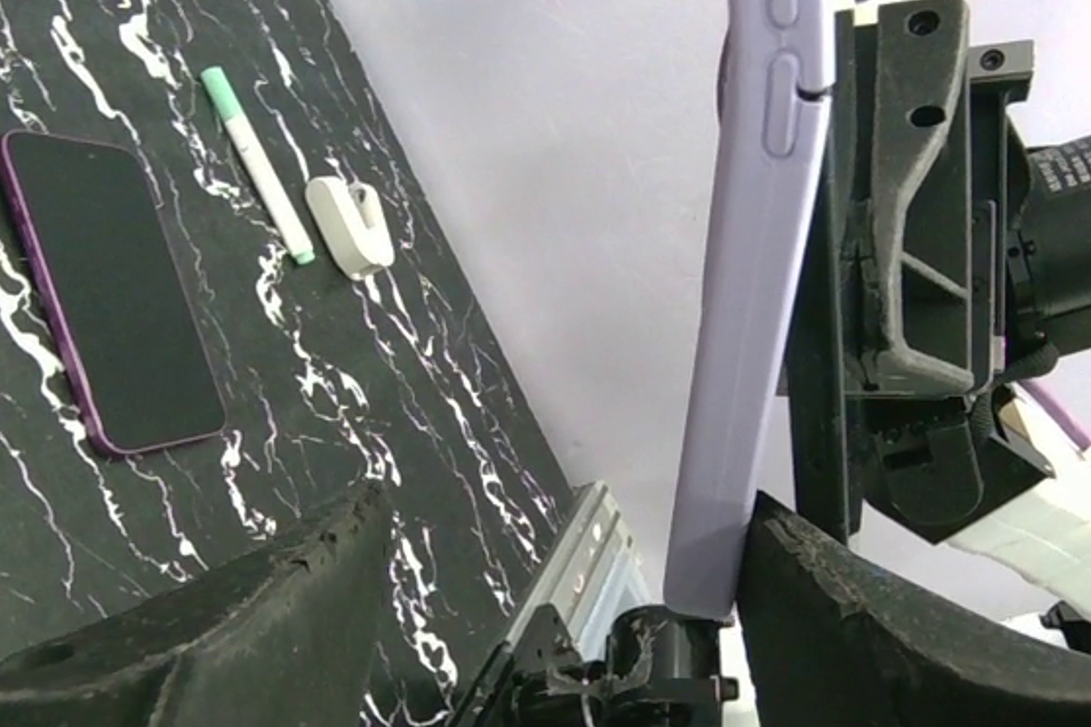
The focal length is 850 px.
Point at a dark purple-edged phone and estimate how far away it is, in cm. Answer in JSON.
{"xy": [112, 284], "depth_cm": 37.5}
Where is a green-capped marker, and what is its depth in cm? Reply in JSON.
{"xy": [257, 163], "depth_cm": 49.8}
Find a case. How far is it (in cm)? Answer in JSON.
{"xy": [755, 276], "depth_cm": 11.3}
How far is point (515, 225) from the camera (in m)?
0.724
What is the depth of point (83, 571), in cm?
32.7
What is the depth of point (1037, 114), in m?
0.592
